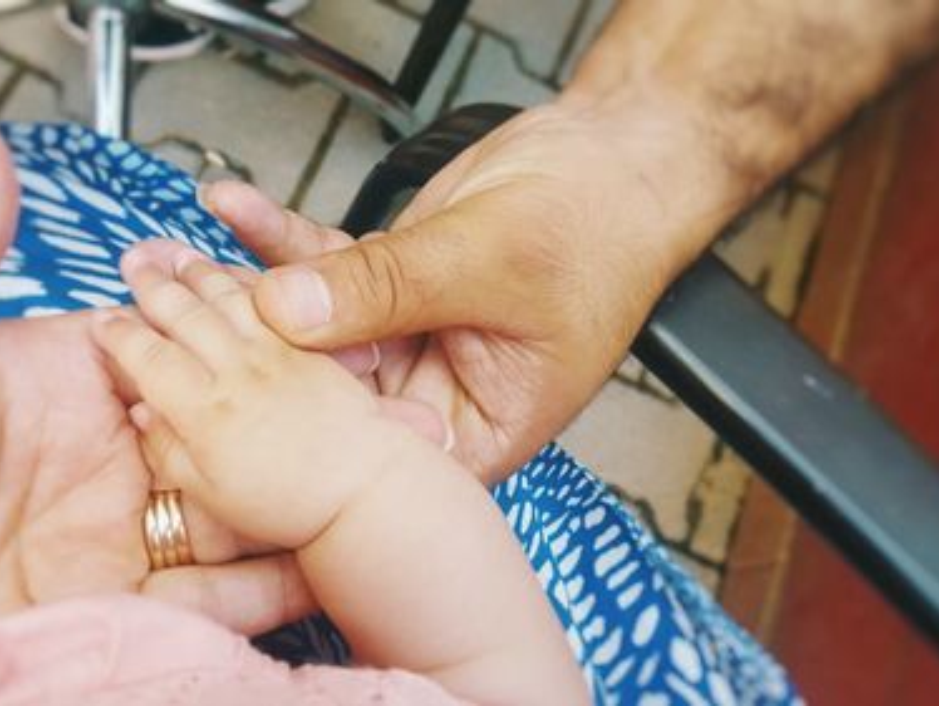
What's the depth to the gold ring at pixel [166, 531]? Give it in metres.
Around 0.465 metres
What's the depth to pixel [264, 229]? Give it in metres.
Around 0.508 metres
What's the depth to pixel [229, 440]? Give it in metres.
Around 0.438 metres
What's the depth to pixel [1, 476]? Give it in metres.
Around 0.436 metres
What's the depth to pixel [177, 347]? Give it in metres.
Around 0.445 metres
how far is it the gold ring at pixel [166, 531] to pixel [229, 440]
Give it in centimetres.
Around 4.1 centimetres
